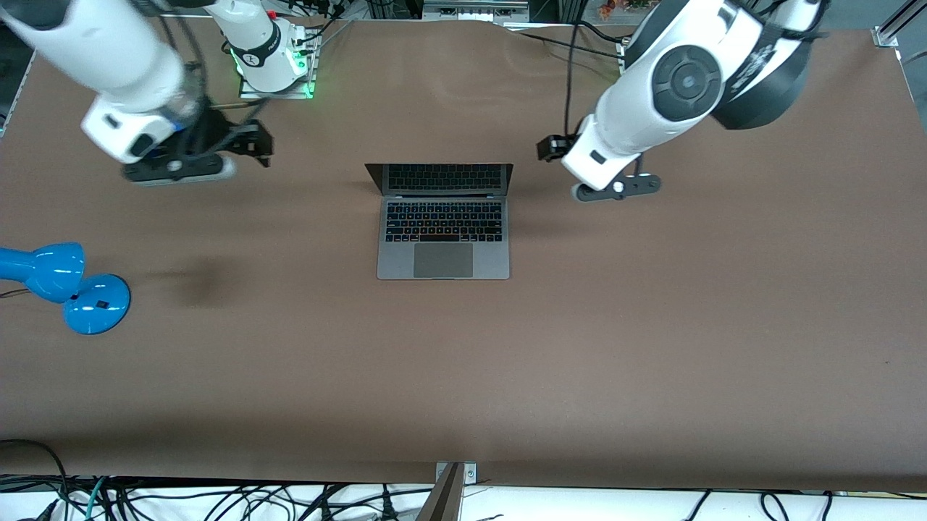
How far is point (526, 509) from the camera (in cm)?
94.4
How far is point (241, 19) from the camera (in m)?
1.047
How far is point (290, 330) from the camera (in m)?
1.053
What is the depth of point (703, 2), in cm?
46.8
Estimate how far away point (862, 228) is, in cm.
113.9
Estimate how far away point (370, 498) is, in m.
0.952
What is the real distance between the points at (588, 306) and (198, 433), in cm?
87.9
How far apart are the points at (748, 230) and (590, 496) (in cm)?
72.0
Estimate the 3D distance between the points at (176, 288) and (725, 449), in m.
1.250
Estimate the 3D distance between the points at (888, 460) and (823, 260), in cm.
43.7
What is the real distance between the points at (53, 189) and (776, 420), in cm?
176.0
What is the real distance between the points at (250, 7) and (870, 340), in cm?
156.3
